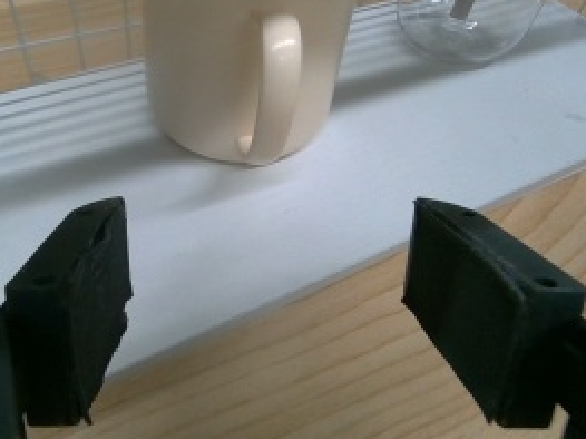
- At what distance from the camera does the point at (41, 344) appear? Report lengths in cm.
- About 6.7 centimeters.
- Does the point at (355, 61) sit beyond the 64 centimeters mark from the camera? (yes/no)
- No.
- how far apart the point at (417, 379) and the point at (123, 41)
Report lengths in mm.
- About 236 millimeters.
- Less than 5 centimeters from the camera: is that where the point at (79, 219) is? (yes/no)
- No.
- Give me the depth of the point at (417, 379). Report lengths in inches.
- About 7.3 inches.
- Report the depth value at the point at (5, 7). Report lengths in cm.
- About 27.7 centimeters.
